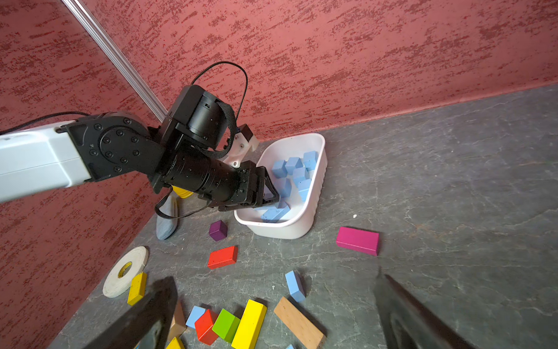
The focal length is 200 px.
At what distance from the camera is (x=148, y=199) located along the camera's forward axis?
2.500 feet

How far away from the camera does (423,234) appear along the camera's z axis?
0.304m

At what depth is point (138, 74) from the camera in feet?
2.358

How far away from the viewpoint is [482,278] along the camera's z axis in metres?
0.247

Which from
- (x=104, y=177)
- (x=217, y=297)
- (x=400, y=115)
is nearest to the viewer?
(x=104, y=177)

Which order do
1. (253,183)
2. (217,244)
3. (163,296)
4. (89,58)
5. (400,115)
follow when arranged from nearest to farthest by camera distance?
1. (163,296)
2. (253,183)
3. (217,244)
4. (400,115)
5. (89,58)

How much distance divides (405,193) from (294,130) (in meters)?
0.388

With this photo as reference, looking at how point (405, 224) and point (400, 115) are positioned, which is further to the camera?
point (400, 115)

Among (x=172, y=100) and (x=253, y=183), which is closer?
(x=253, y=183)

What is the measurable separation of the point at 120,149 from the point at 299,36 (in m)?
0.437

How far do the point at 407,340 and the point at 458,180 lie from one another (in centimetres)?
35.3

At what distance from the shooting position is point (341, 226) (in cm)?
36.8

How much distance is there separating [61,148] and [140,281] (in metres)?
0.393

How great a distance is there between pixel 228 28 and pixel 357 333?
0.629 m

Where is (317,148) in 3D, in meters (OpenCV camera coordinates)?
(0.092, -0.059, 0.497)

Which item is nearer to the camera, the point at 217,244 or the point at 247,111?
the point at 217,244

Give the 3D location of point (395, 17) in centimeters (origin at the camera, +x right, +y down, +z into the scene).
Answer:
(22.6, -28.6, 40.2)

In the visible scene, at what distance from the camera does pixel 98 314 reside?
18.54 inches

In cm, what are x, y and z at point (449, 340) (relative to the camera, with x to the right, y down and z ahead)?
(5.1, 4.6, 6.2)

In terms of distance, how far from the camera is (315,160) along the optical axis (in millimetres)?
479

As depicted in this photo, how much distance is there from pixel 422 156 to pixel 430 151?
0.063ft

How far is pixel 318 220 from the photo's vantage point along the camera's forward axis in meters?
0.396

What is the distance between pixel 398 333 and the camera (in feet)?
0.275
